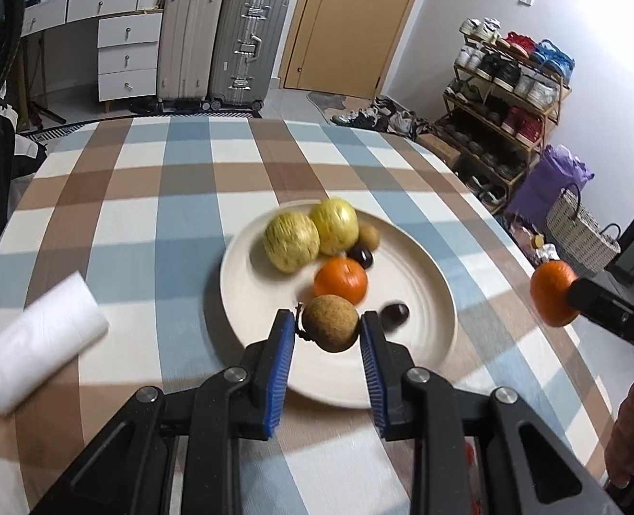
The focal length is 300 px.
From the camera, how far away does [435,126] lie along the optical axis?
1.898 m

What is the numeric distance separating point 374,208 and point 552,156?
150.4cm

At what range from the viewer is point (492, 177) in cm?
159.6

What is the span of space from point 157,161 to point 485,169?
1.860 m

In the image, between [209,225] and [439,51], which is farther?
[439,51]

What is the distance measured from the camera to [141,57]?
1.240m

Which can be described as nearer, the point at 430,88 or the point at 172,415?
the point at 172,415

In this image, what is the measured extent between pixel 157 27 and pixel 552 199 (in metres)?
2.442

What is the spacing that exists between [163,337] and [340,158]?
0.412 m

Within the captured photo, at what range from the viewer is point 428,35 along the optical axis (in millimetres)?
2115

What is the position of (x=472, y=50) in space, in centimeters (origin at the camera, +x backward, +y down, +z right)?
(-137.5, -134.5, 101.0)

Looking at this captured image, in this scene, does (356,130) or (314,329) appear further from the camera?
(356,130)

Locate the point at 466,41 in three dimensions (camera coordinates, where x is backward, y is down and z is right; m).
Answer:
(-1.439, -1.489, 1.026)

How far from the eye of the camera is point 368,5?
197.2 cm

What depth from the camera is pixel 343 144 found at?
1.797ft

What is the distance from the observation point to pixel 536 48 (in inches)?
40.74

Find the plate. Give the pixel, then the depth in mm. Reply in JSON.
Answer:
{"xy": [431, 272], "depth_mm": 319}

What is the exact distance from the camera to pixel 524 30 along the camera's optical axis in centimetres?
125.7
